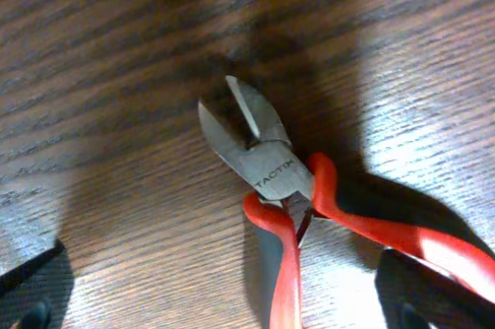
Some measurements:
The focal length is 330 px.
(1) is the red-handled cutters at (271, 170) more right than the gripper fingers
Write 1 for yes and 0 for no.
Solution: 1
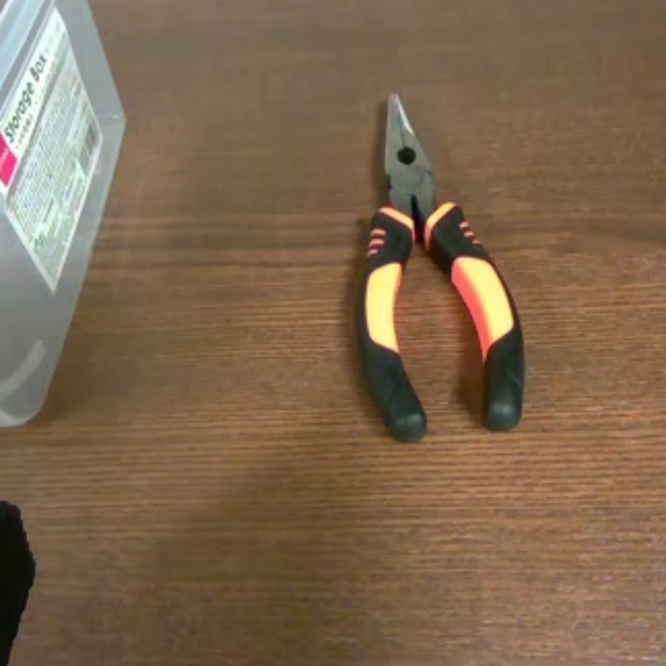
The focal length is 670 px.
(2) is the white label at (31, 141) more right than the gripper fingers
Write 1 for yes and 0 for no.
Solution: 0
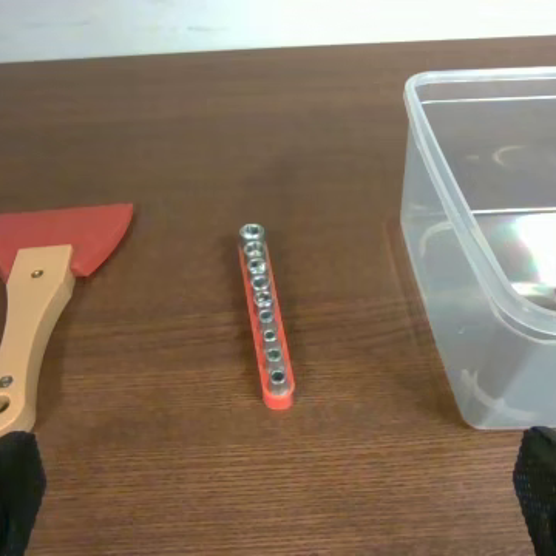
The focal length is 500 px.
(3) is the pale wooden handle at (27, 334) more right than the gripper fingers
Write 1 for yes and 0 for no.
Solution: 0
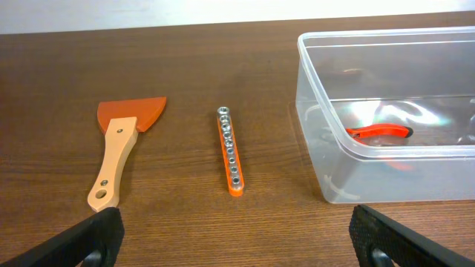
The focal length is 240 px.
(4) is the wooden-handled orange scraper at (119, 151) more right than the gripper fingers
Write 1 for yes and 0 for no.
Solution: 0
